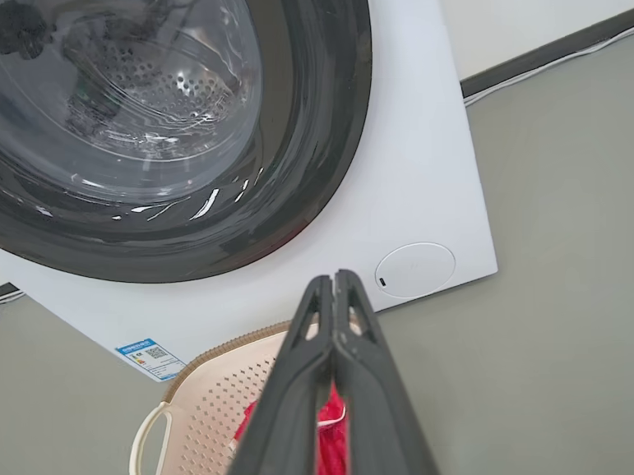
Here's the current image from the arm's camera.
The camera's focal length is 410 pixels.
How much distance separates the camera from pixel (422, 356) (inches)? Estimated at 21.2 inches.
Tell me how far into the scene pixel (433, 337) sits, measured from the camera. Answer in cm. 54.9 centimetres or so.
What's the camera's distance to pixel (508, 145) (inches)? I'd estimate 28.6 inches.
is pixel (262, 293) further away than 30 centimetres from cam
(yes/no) yes
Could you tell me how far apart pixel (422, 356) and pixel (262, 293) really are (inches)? roughly 9.1 inches
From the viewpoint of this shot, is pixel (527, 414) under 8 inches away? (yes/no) no
